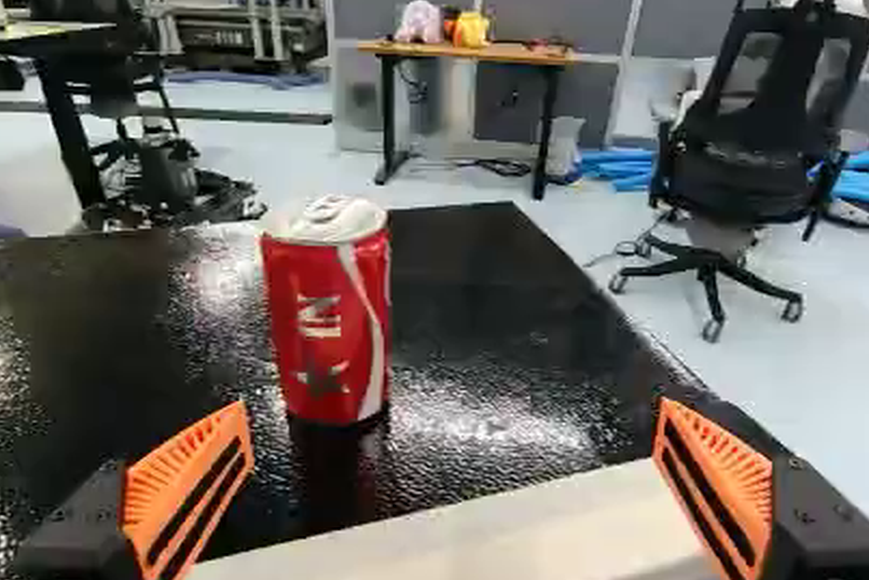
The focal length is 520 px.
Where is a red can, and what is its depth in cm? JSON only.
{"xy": [324, 246], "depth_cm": 21.3}
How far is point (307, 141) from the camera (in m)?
3.476
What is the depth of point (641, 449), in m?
0.265
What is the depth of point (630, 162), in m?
3.010
